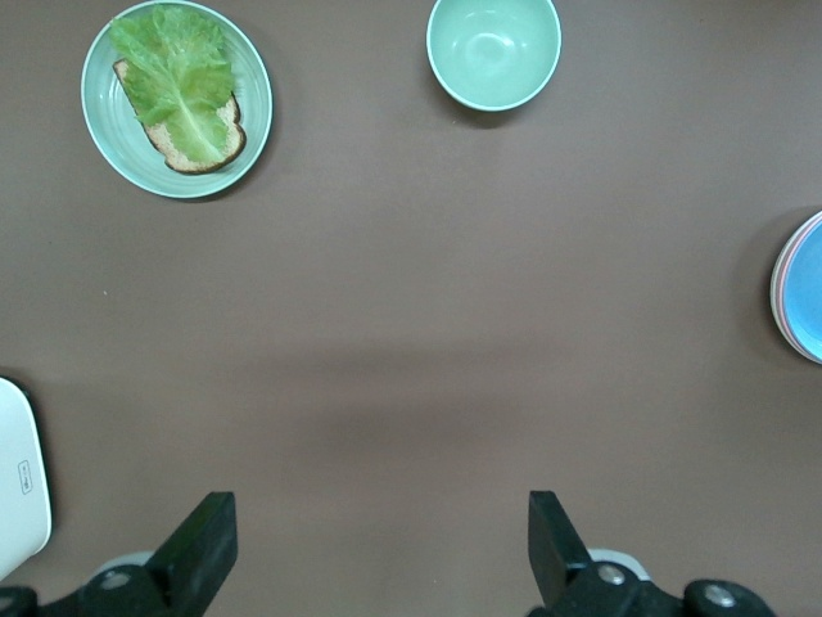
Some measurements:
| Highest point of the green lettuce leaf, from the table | 4.2 cm |
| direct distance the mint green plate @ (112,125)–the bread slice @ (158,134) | 5.4 cm |
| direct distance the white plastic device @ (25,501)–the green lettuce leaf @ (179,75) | 50.9 cm |
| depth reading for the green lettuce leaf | 50.5 cm |
